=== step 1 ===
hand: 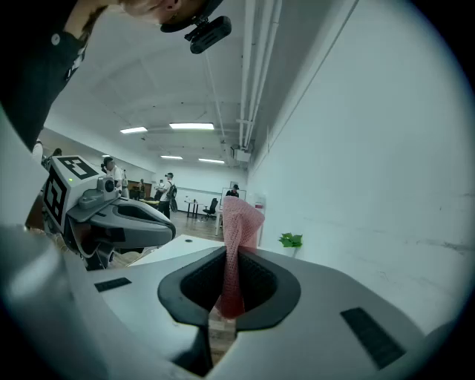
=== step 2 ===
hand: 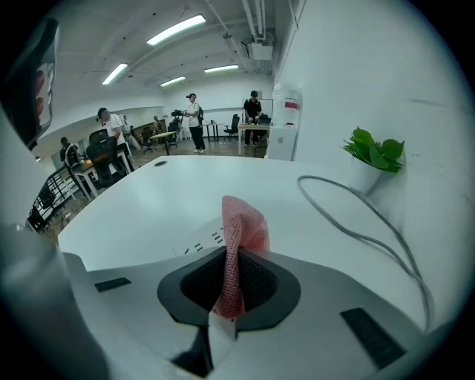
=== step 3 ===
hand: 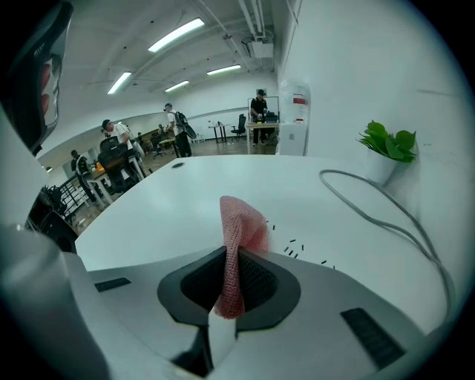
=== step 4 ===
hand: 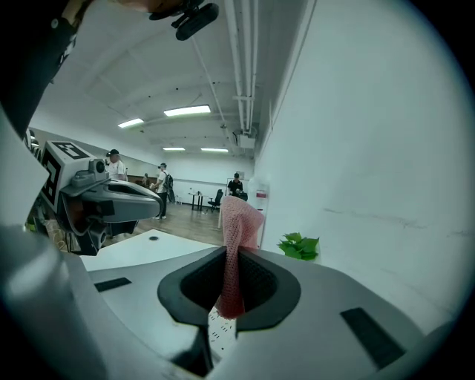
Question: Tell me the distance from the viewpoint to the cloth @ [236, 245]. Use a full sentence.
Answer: The range from the camera to the cloth @ [236, 245] is 0.10 m.

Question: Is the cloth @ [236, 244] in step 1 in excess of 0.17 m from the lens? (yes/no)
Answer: No

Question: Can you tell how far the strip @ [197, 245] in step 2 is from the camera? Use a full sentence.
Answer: The range from the camera to the strip @ [197, 245] in step 2 is 0.13 m.

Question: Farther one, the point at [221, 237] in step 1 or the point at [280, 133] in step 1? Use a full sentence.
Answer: Of the point at [221, 237] in step 1 and the point at [280, 133] in step 1, the one sitting further away is the point at [221, 237] in step 1.

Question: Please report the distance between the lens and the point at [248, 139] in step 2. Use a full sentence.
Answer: The point at [248, 139] in step 2 sits 3.44 m from the camera.

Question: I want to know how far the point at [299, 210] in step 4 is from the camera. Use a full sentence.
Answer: The depth of the point at [299, 210] in step 4 is 0.60 m.

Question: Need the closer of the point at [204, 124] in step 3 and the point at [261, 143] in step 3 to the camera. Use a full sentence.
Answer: The nearer to the camera, of the point at [204, 124] in step 3 and the point at [261, 143] in step 3, is the point at [261, 143] in step 3.

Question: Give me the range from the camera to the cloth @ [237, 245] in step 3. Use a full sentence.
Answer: Along the camera's viewing axis, the cloth @ [237, 245] in step 3 is 0.10 m out.

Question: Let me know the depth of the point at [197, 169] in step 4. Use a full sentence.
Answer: The distance between the lens and the point at [197, 169] in step 4 is 4.83 m.

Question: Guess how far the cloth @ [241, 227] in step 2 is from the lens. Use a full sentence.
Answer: Judging by eye, the cloth @ [241, 227] in step 2 is 0.11 m from the camera.

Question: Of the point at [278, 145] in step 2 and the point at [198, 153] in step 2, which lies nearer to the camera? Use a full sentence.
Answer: Of the point at [278, 145] in step 2 and the point at [198, 153] in step 2, the one in front from the camera's view is the point at [278, 145] in step 2.

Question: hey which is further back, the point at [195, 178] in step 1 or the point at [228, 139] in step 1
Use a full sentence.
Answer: When the point at [195, 178] in step 1 and the point at [228, 139] in step 1 are compared by camera distance, the farther is the point at [195, 178] in step 1.

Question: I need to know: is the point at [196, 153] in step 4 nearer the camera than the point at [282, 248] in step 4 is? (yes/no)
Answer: No

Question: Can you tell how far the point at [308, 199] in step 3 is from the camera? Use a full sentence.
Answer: Measured from the camera, the point at [308, 199] in step 3 is 0.22 m away.

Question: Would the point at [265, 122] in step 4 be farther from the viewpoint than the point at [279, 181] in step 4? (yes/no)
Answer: Yes

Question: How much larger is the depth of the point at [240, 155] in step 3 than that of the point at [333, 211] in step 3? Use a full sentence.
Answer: The point at [240, 155] in step 3 is more remote from the camera than the point at [333, 211] in step 3 by 0.30 m.

